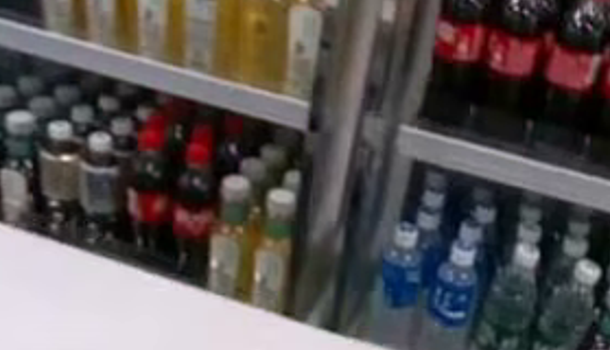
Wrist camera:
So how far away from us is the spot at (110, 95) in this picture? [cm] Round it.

128

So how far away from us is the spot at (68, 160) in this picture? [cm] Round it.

113

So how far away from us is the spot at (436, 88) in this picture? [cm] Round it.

90

